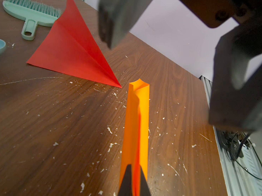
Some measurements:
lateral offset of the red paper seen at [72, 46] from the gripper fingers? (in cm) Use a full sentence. The arm's lateral step to align the jaws with the red paper seen at [72, 46] is 15 cm to the left.
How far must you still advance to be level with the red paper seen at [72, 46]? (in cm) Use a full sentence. The along-axis distance from the fingertips to the red paper seen at [72, 46] works out to 27 cm.
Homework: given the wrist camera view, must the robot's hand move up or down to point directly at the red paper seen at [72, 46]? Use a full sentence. To line up on the red paper seen at [72, 46], the camera view shows the gripper should go up.
